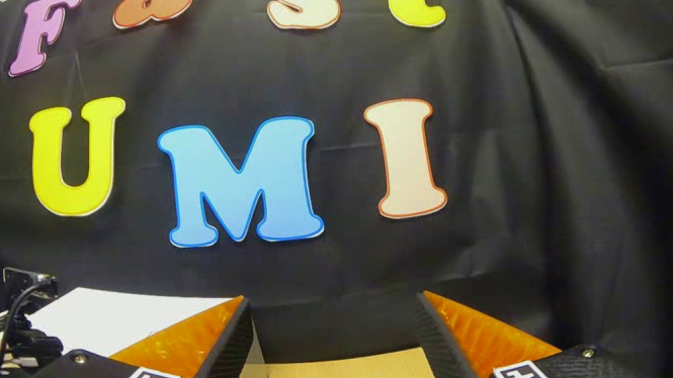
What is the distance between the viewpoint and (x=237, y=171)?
0.665 metres

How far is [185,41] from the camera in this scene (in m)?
0.632

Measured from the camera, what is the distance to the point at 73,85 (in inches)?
22.10

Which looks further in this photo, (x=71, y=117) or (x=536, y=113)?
(x=536, y=113)

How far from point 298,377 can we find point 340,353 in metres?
0.128

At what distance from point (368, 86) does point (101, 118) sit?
63.4cm

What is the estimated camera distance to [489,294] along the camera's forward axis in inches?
28.53

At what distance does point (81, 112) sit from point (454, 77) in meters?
0.931

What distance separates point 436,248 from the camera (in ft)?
2.371

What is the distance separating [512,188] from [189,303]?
781 mm

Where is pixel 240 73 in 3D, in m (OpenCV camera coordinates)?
(-0.216, -0.292, 0.661)

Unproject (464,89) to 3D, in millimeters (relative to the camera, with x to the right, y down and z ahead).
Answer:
(324, -278, 736)

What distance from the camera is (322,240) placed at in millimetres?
690

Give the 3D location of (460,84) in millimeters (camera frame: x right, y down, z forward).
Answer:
(317, -293, 735)

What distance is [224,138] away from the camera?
658 mm

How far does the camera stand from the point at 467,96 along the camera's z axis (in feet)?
2.418

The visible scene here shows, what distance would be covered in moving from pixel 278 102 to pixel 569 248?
2.608 ft

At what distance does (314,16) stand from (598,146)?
771mm

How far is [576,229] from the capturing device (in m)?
0.612
